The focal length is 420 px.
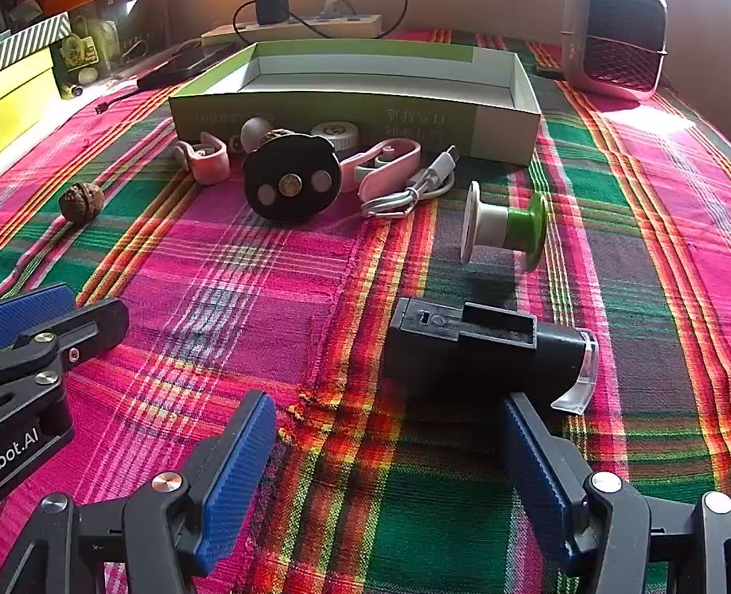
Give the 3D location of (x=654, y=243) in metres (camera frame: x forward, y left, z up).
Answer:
(0.177, -0.150, 0.028)

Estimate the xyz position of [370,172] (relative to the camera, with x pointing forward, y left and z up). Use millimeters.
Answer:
(195, -2, 61)

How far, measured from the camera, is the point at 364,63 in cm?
32.9

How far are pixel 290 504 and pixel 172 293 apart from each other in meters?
0.102

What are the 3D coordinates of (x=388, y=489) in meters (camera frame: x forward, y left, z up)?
(0.108, -0.006, -0.054)

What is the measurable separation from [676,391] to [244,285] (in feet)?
0.575

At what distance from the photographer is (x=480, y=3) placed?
1.600ft

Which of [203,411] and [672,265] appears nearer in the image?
[203,411]

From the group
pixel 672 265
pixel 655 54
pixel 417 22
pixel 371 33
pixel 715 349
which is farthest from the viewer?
pixel 417 22

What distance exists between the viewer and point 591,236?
182mm

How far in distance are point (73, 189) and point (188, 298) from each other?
116mm

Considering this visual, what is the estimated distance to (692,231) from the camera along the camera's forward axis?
0.185 metres

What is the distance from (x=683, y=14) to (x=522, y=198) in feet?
1.917

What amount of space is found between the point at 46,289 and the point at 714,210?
381 millimetres

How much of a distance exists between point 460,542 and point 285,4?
63.4 centimetres

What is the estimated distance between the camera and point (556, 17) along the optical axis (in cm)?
47.0

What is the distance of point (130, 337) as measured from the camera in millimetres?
147

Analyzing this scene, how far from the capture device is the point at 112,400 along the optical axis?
0.126m

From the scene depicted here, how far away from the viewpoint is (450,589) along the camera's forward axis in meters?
0.086

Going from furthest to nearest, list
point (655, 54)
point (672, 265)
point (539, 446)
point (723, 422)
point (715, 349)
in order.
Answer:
1. point (655, 54)
2. point (672, 265)
3. point (715, 349)
4. point (723, 422)
5. point (539, 446)

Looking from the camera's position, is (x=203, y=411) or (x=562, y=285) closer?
(x=203, y=411)

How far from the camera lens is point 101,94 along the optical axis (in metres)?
0.436

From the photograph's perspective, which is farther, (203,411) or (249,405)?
(203,411)
